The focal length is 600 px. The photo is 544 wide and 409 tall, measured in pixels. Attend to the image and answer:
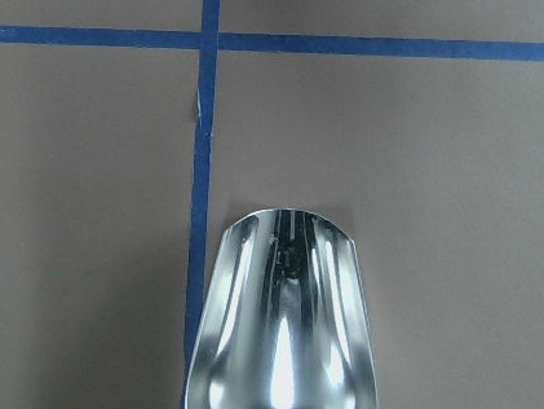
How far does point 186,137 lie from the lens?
0.344m

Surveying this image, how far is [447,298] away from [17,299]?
251mm

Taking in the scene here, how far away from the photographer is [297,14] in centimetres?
34.0

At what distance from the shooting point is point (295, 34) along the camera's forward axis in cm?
34.1

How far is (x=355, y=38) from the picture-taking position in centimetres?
34.1

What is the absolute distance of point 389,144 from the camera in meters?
0.344

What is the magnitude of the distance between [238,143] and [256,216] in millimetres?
44

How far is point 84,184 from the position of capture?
346mm

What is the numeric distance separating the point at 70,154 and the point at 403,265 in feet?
0.669

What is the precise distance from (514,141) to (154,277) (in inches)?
8.61

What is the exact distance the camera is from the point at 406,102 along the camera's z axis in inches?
13.51

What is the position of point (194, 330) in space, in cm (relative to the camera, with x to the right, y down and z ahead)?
(-4.5, 7.4, 35.1)

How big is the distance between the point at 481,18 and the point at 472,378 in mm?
202

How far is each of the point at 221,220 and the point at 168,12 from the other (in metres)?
0.126

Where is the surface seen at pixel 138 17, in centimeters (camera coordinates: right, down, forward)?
(-7.8, -11.0, 34.0)

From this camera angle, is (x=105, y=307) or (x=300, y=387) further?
(x=105, y=307)

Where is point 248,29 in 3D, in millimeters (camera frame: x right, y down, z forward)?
(-13, -101, 341)

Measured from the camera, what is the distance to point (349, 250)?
1.116 feet

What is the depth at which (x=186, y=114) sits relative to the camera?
344mm
